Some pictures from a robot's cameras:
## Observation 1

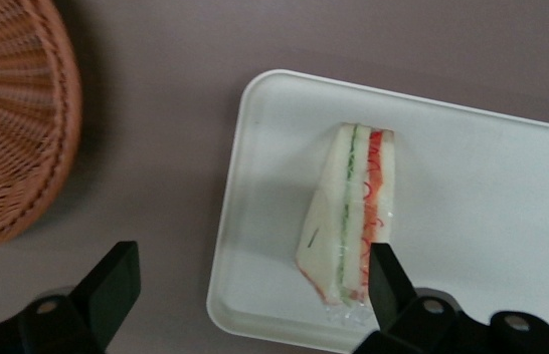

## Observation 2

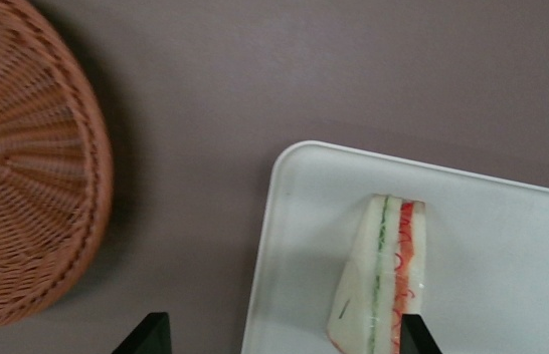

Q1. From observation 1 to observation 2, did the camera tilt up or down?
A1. up

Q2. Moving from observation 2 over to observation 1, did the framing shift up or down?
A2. down

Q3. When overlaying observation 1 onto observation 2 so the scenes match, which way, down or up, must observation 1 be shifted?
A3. down

